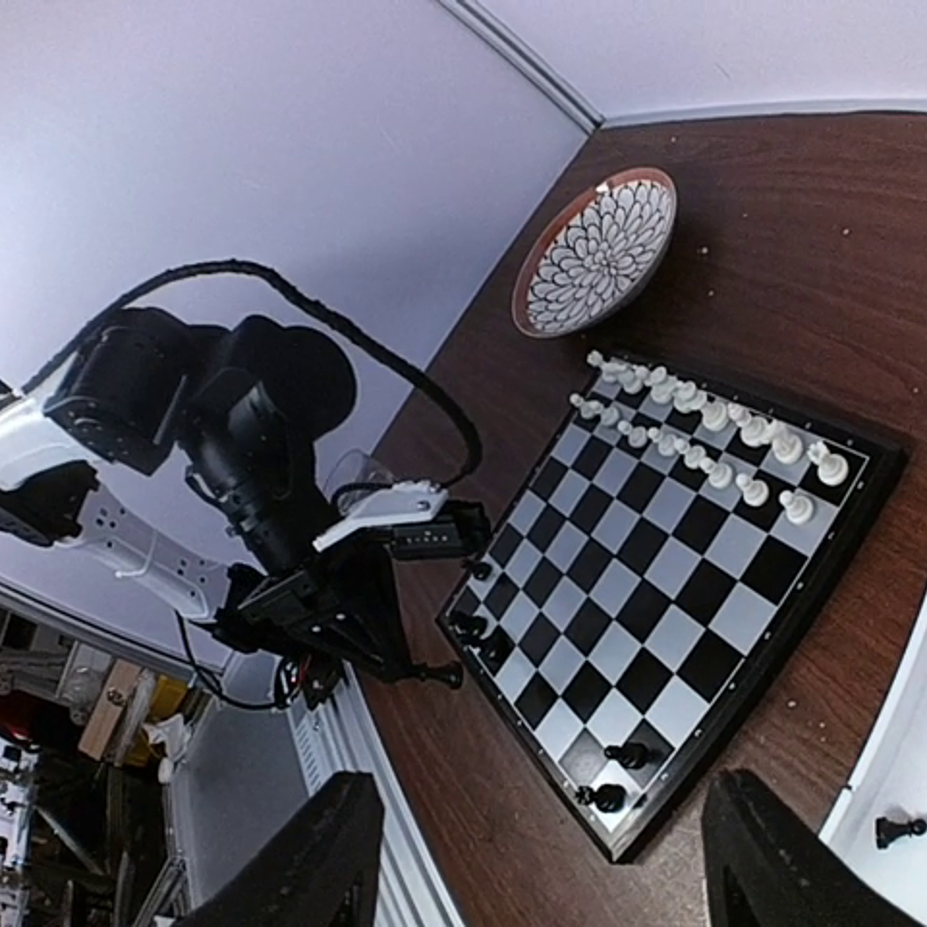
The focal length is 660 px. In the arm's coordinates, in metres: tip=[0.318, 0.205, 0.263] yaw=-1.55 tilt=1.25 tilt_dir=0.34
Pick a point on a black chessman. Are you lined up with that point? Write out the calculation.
Black chessman: pixel (889, 831)
Where the gripper would land, going straight down: (914, 834)
Error right in the image ≈ -0.010 m
Error up in the image ≈ 0.004 m
Image right, in the arm's axes = (cos(yaw), sin(yaw)) = (cos(-1.55), sin(-1.55)) = (0.021, -1.000)
Image up, in the arm's axes = (-sin(yaw), cos(yaw)) = (1.000, 0.021)
Move = error right · image right + error up · image up = -0.010 · (0.021, -1.000) + 0.004 · (1.000, 0.021) = (0.004, 0.010) m
Goal = tip + move = (0.318, 0.205) + (0.004, 0.010) = (0.322, 0.215) m
Length of the move = √(0.004² + 0.010²) = 0.011 m
Lined up (within 0.02 m)? 0.011 < 0.02, so yes
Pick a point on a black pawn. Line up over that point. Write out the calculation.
Black pawn: pixel (630, 754)
Where the gripper would land, going straight down: (914, 834)
Error right in the image ≈ -0.143 m
Error up in the image ≈ 0.079 m
Image right, in the arm's axes = (cos(yaw), sin(yaw)) = (cos(-1.55), sin(-1.55)) = (0.021, -1.000)
Image up, in the arm's axes = (-sin(yaw), cos(yaw)) = (1.000, 0.021)
Move = error right · image right + error up · image up = -0.143 · (0.021, -1.000) + 0.079 · (1.000, 0.021) = (0.076, 0.145) m
Goal = tip + move = (0.318, 0.205) + (0.076, 0.145) = (0.394, 0.350) m
Length of the move = √(0.076² + 0.145²) = 0.164 m
Lined up before the move (within 0.02 m)? 0.164 ≥ 0.02, so no
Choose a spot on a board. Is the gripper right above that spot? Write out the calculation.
Board: pixel (644, 599)
Where the gripper would land, going straight down: (914, 834)
Error right in the image ≈ -0.126 m
Error up in the image ≈ 0.175 m
Image right, in the arm's axes = (cos(yaw), sin(yaw)) = (cos(-1.55), sin(-1.55)) = (0.021, -1.000)
Image up, in the arm's axes = (-sin(yaw), cos(yaw)) = (1.000, 0.021)
Move = error right · image right + error up · image up = -0.126 · (0.021, -1.000) + 0.175 · (1.000, 0.021) = (0.172, 0.130) m
Goal = tip + move = (0.318, 0.205) + (0.172, 0.130) = (0.490, 0.335) m
Length of the move = √(0.172² + 0.130²) = 0.216 m
Lined up (within 0.02 m)? 0.216 ≥ 0.02, so no
